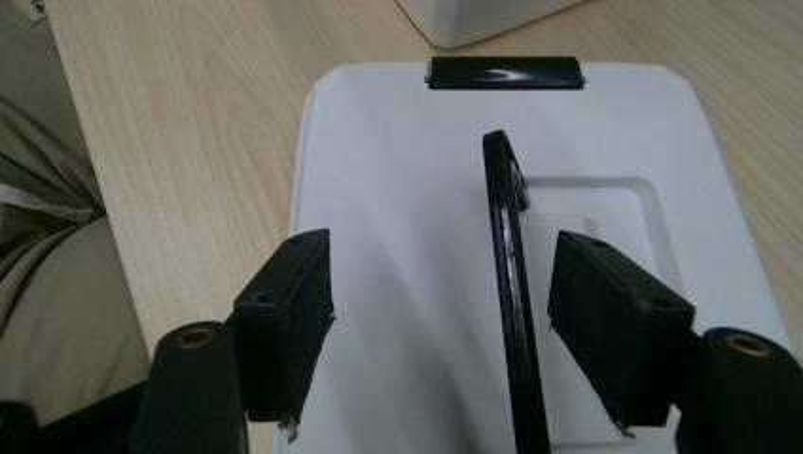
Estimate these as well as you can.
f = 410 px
Is it untrue that the black latch near (504, 74) is not right of the white lid near (379, 171)?
=> yes
If the image is rotated 180 degrees, which side of the black latch near (504, 74) does the white lid near (379, 171) end up on: left or right?
=> right
With scissors working down from the picture's top, which of the black latch near (504, 74) or the white lid near (379, 171) do they reach first?
=> the black latch
